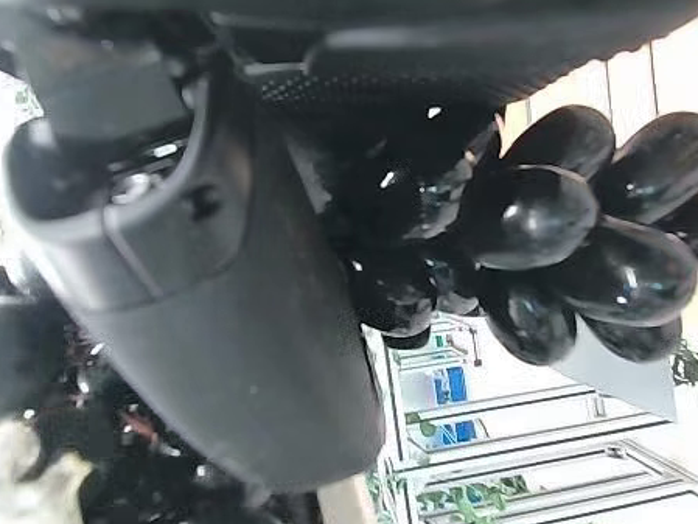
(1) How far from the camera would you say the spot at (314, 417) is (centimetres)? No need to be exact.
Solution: 8
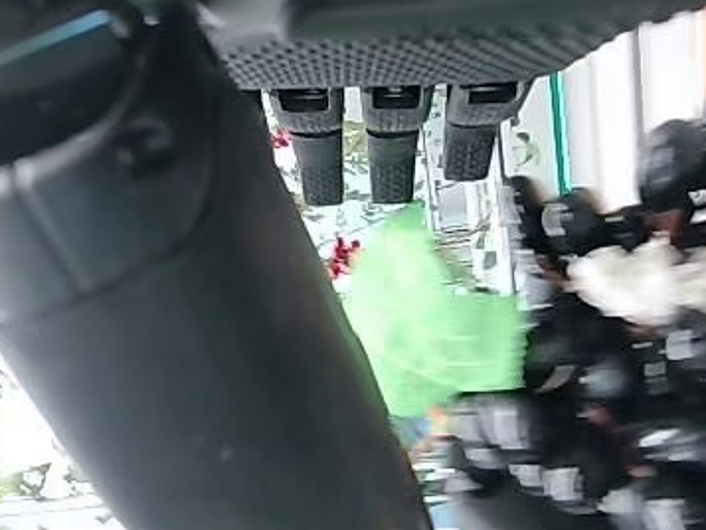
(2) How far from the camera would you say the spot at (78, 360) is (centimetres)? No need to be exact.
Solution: 6
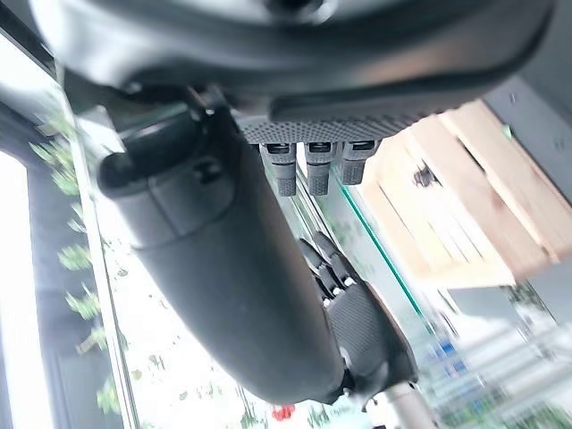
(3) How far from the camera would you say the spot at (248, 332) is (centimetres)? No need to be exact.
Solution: 8
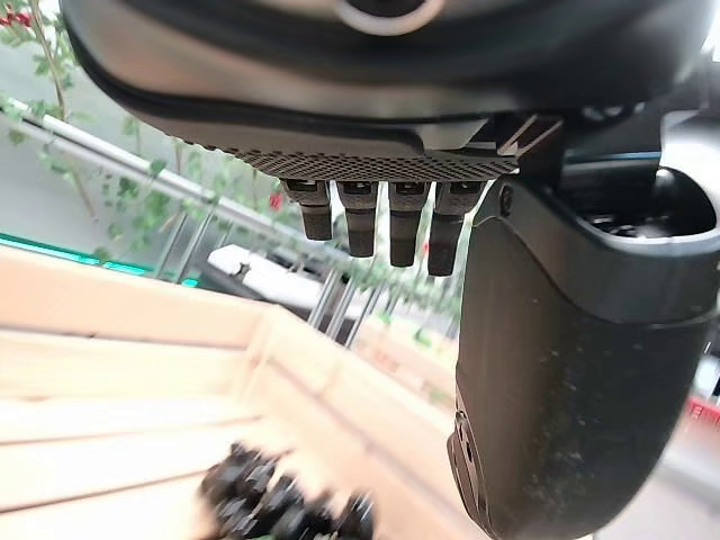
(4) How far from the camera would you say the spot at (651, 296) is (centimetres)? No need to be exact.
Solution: 6
